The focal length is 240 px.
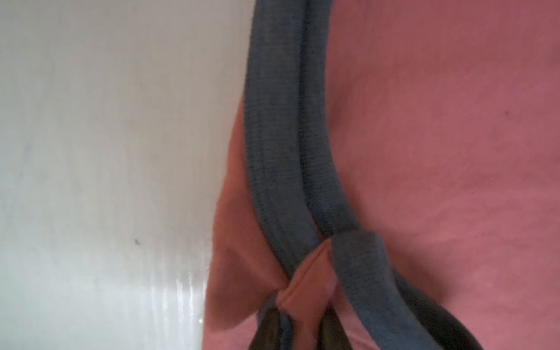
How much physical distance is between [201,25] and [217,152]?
37 mm

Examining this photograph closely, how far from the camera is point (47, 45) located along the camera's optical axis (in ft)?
0.26

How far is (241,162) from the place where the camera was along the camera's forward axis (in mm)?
84

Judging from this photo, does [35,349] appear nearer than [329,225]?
No

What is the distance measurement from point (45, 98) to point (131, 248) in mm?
53

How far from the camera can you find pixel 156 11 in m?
0.08

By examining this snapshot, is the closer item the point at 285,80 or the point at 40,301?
the point at 285,80

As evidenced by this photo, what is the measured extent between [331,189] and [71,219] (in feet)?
0.30

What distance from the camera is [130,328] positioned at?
10.4 cm

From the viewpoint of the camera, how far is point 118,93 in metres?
0.08

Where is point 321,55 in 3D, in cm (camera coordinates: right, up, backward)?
(1.3, 3.4, -7.5)

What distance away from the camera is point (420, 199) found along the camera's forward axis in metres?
0.09

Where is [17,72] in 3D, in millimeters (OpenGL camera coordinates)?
(-78, 29, -81)

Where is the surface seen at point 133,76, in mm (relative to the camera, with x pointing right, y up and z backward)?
(-46, 29, -82)

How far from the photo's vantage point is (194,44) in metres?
0.08

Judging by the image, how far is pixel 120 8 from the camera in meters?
0.08

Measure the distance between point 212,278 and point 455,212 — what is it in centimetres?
9.4

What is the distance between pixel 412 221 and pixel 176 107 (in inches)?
3.63

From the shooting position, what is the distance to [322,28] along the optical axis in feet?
0.24

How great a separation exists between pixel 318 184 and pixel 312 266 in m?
0.03
